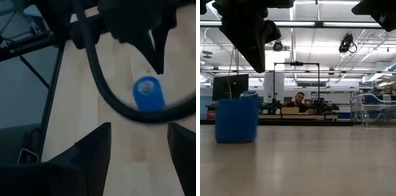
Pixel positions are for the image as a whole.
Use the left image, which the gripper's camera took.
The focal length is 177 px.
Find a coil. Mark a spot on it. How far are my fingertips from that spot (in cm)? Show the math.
Where the fingertips would meet: at (139, 129), depth ≈ 10.9 cm
Coil: at (148, 94), depth ≈ 29.6 cm
Forward = object depth − fingertip depth = 29.6 − 10.9 = 18.7 cm
Right of the fingertips ≈ 3.4 cm
Down from the fingertips ≈ -2.7 cm
Straight-line distance = √(forward² + right² + down²) = √(18.7² + 3.4² + (-2.7)²) = 19.2 cm
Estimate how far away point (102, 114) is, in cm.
36.9
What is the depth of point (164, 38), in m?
0.214
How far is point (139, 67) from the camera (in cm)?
42.3
